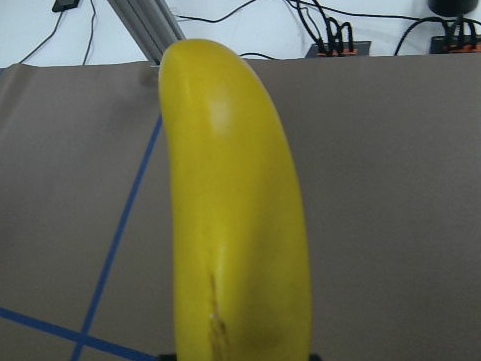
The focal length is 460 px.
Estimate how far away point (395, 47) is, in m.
0.696
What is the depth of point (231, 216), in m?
0.130
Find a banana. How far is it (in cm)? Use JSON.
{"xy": [241, 254], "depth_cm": 12.5}
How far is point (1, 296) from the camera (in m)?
0.587
